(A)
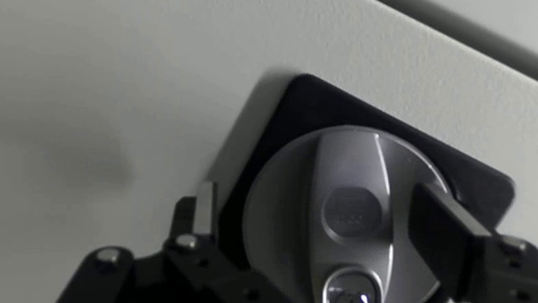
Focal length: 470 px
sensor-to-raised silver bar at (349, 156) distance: 0.165 meters
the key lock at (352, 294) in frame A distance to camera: 0.165 meters
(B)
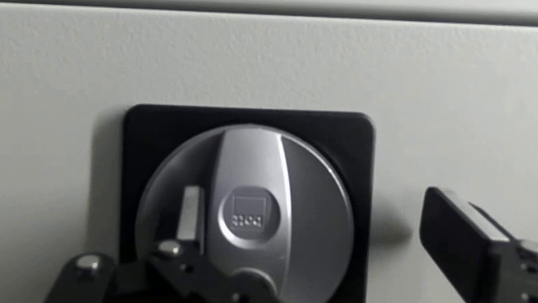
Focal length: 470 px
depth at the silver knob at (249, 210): 0.152 meters
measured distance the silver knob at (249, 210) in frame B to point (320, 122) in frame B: 0.038 meters
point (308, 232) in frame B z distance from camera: 0.156 meters
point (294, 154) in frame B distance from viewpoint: 0.157 meters
